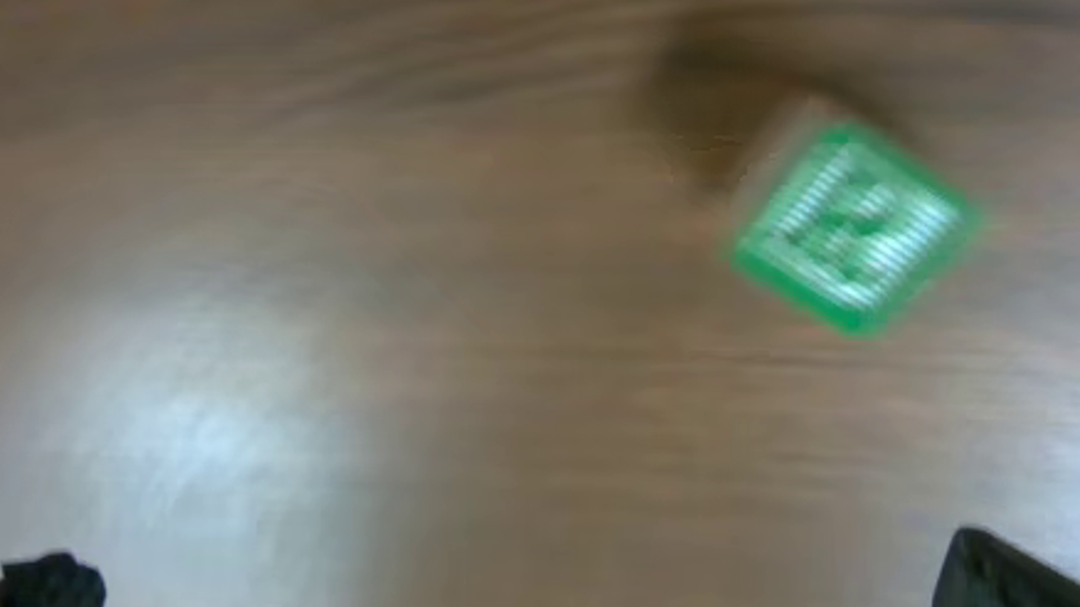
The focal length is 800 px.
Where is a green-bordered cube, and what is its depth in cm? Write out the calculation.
Location: (856, 228)
Edges: (790, 298), (905, 153)
Span in the image = sqrt((905 - 790)^2 + (298 - 153)^2) = 185 px
Real span: about 3.1 cm
Distance = focal length * real span / span in the image = 800 * 3.1 / 185 = 13.4 cm
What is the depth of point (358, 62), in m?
0.179
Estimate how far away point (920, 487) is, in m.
0.187
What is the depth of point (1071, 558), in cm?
18.5
